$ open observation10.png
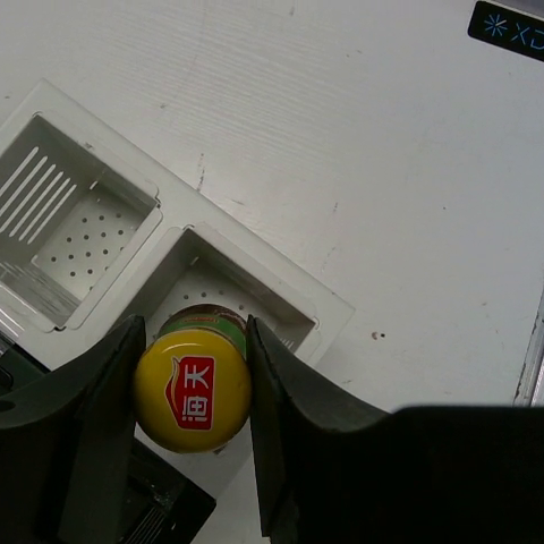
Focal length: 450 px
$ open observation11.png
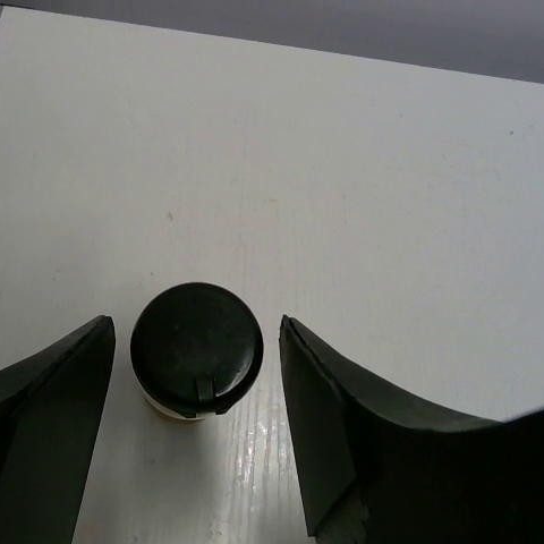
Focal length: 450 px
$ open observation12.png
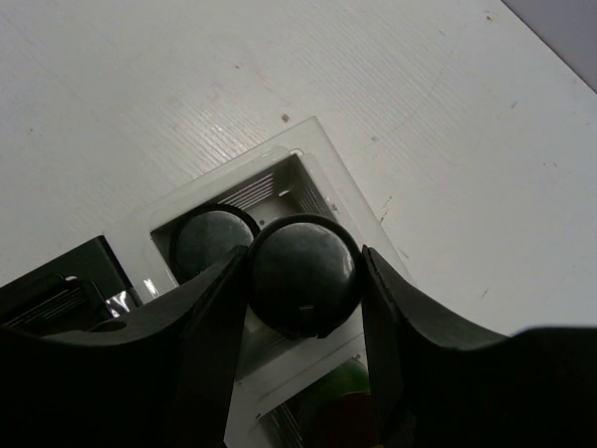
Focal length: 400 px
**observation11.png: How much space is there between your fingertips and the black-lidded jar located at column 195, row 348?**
0.017m

